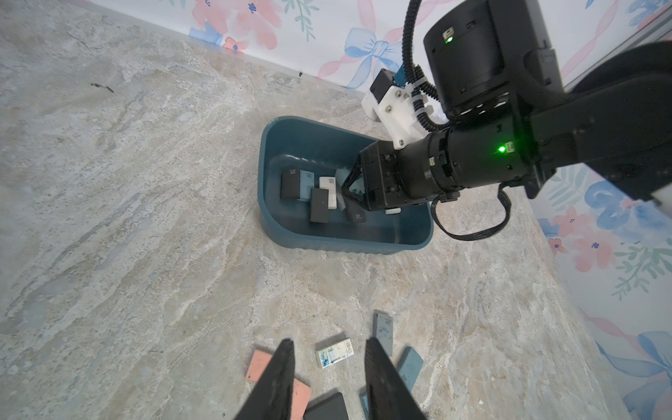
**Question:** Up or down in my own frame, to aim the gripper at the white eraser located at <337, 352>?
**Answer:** Down.

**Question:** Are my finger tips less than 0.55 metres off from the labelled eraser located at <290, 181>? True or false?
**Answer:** True.

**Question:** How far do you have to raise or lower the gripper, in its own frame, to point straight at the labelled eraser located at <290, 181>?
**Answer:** 0.022 metres down.

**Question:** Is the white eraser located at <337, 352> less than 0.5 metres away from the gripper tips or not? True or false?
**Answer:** True.

